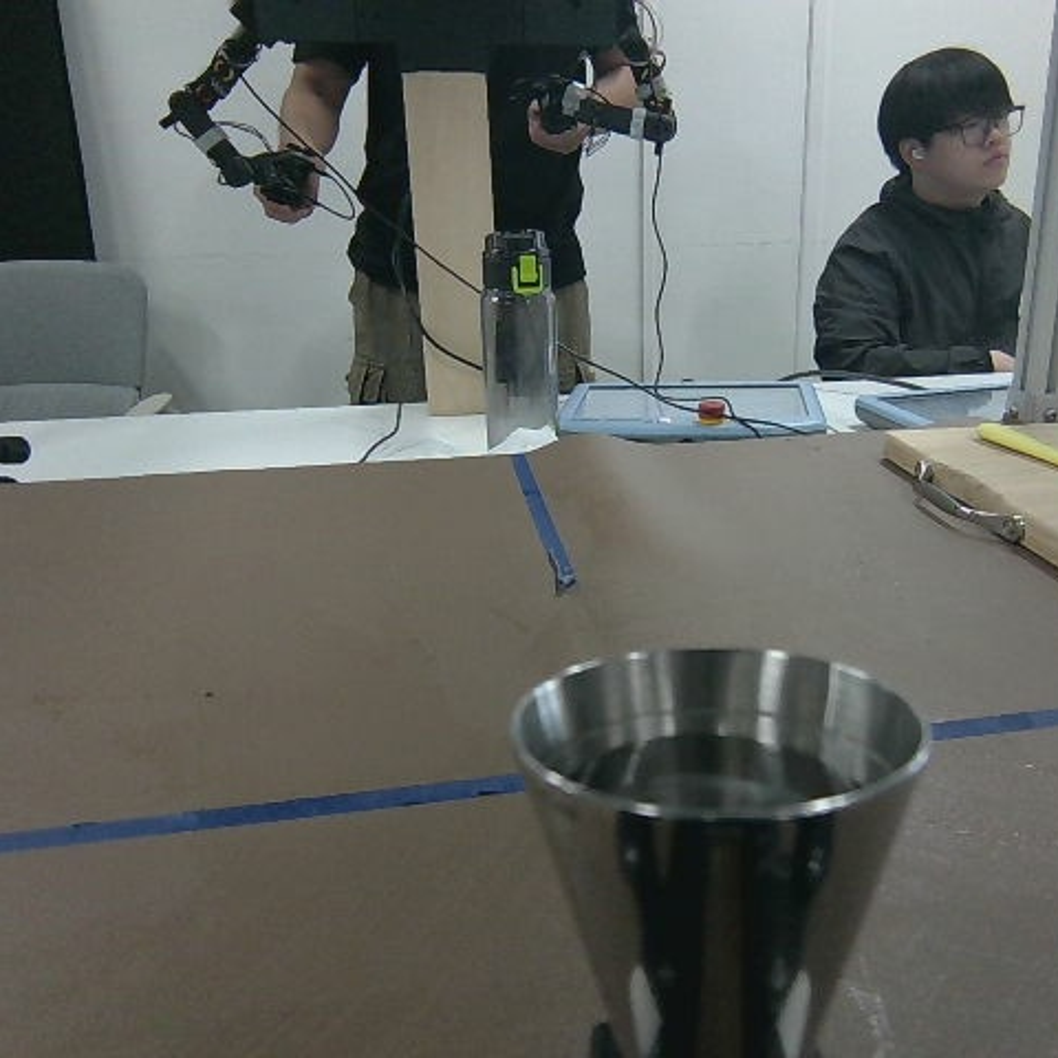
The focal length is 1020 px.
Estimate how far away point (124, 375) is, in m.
2.130
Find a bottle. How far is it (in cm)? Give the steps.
Pixel: (521, 320)
Edges: (484, 339), (554, 337)
Size in pixels = √((554 - 484)² + (339 - 337)²) = 70 px
Actual size ≈ 6.4 cm
Distance from the camera = focal length × actual size / size in pixels = 1020 × 6.4 / 70 = 93.3 cm
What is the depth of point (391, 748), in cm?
34.3
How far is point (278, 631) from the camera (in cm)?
43.1
